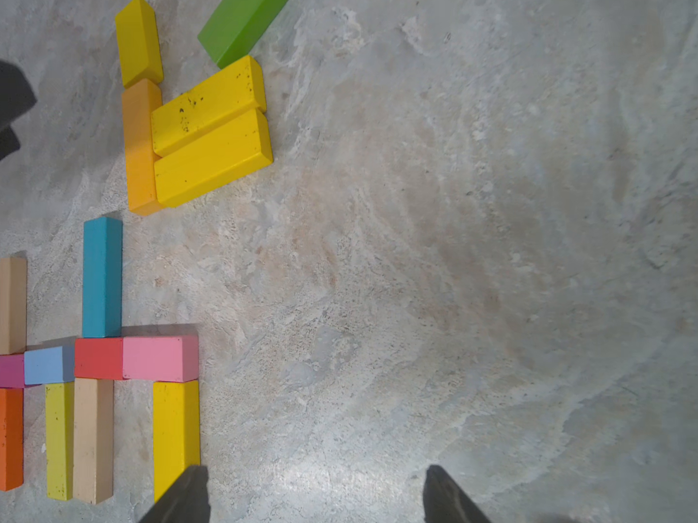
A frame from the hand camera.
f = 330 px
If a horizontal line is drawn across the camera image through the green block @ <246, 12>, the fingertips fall below it.
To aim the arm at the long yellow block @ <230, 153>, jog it 54 millimeters left and 69 millimeters up.
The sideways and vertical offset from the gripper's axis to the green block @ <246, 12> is 44 millimeters left and 144 millimeters up.
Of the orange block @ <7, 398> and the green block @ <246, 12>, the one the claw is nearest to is the green block.
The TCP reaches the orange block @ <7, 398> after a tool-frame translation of 294 millimeters left, 136 millimeters down and 173 millimeters forward.
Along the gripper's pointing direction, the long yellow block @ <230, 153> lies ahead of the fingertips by 162 millimeters.
